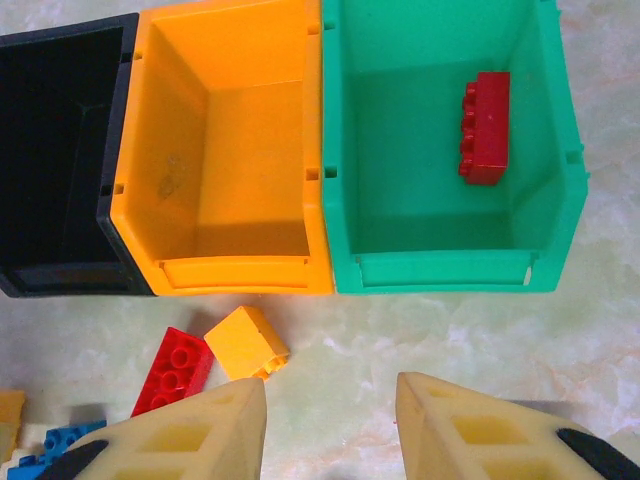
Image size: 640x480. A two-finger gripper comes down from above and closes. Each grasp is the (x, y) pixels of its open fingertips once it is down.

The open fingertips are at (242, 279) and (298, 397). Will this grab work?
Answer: No

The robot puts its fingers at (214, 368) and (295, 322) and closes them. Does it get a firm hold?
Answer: Yes

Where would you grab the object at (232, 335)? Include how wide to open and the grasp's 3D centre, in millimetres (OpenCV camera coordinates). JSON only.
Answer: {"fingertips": [[219, 373], [286, 310]], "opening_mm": 62, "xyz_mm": [-46, 68, 259]}

